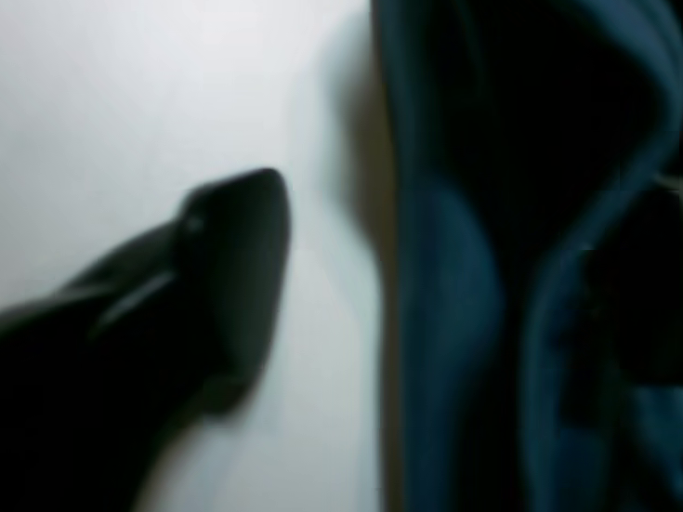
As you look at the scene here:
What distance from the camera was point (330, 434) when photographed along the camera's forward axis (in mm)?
118

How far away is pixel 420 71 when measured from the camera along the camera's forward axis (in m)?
0.111

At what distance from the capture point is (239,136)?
118 millimetres

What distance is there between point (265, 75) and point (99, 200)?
0.142 feet

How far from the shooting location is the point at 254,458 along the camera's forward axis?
0.114 metres

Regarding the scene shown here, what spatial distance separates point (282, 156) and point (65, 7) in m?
0.050

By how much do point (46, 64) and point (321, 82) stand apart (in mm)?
53

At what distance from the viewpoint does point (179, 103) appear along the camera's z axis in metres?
0.116

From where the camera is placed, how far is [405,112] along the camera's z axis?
11.2 cm

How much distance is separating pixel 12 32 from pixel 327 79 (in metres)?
0.060

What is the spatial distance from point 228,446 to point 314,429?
0.018 metres

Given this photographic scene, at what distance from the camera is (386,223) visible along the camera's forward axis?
0.377 feet

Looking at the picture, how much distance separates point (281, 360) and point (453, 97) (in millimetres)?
70

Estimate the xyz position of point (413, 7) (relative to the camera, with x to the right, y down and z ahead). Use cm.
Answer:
(1.7, -5.8, 11.4)

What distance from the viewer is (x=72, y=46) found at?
111 millimetres

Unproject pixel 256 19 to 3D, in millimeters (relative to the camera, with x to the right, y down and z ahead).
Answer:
(-19, -55, 120)

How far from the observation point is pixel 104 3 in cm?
11.3

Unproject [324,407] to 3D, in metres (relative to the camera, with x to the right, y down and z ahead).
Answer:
(-0.003, 0.034, 0.118)
